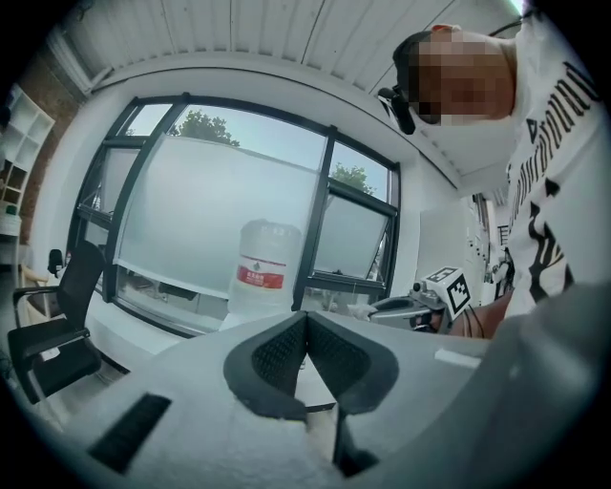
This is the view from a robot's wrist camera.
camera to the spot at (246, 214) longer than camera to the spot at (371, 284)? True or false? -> false
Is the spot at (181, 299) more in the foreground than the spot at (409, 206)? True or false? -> true
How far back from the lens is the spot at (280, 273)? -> 53.7 centimeters
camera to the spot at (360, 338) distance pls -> 6.0 centimeters
